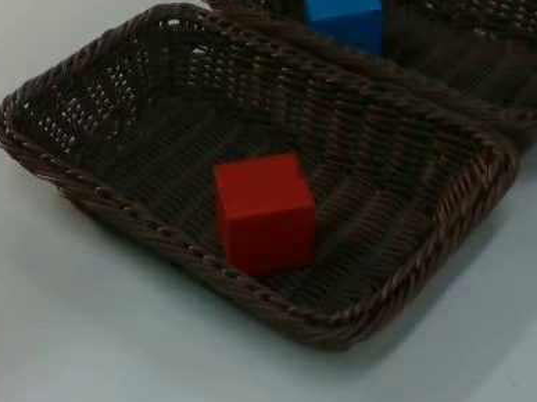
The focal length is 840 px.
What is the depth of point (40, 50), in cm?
70.3
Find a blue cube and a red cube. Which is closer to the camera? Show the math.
Blue cube: at (343, 4), depth ≈ 60.1 cm
Red cube: at (262, 196), depth ≈ 48.3 cm
Compare the depths: 48.3 < 60.1
Closer: red cube
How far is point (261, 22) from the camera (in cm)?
59.3
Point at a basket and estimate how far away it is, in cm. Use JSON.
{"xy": [179, 92], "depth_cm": 63.3}
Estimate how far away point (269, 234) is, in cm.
48.7
